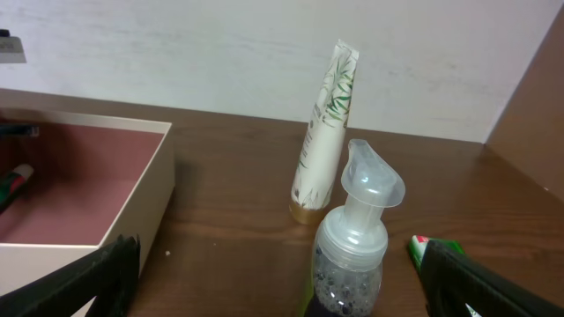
| camera-nearest of the surface at [483, 225] and the surface at [319, 287] | the surface at [319, 287] |
| camera-nearest of the surface at [530, 232] and the pump bottle @ [353, 238] | the pump bottle @ [353, 238] |
| camera-nearest of the surface at [212, 24] and the surface at [201, 224] | the surface at [201, 224] |
| camera-nearest of the surface at [429, 282] and the surface at [363, 255] | the surface at [429, 282] |
| Euclidean the surface at [530, 232]–the pump bottle @ [353, 238] | 397 mm |
